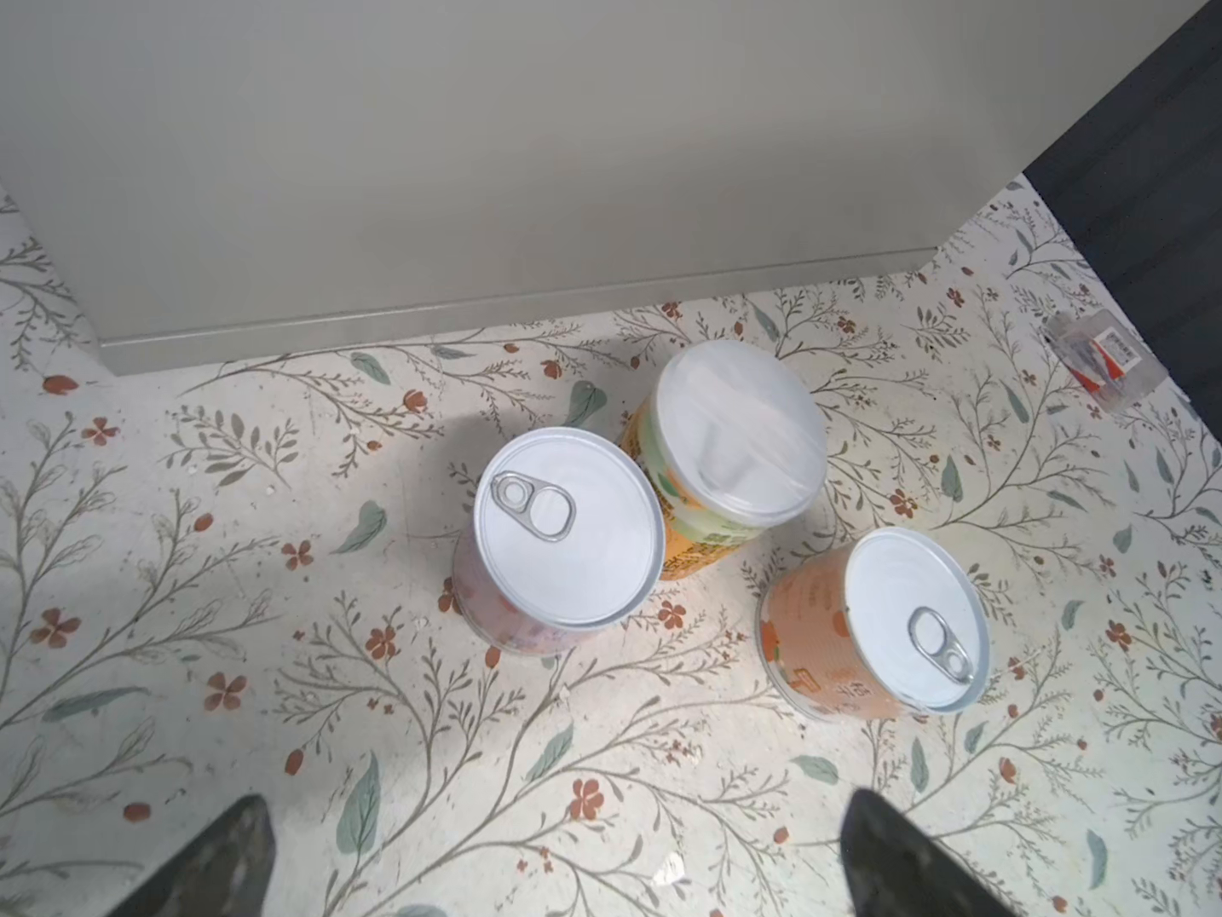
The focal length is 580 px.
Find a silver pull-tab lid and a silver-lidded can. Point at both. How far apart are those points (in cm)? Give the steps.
Silver pull-tab lid: pixel (516, 491), depth ≈ 21.4 cm
Silver-lidded can: pixel (556, 562), depth ≈ 20.9 cm
Difference in the image plane ≈ 2.8 cm
Depth difference = 21.4 − 20.9 = 0.5 cm
Straight-line distance = √(difference in the image plane² + depth difference²) = √(2.8² + 0.5²) = 2.8 cm
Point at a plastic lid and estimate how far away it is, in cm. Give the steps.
Location: (738, 417)
Opposite edges: (679, 354), (804, 510)
Size in pixels = √((804 − 679)² + (510 − 354)²) = 200 px
Physical size ≈ 7.4 cm
Distance = focal length × physical size / size in pixels = 580 × 7.4 / 200 = 21.5 cm
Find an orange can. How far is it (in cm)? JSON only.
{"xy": [874, 637], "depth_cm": 23.5}
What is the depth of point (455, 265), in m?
0.26
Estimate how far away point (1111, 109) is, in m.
0.56
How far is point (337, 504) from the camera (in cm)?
25.4
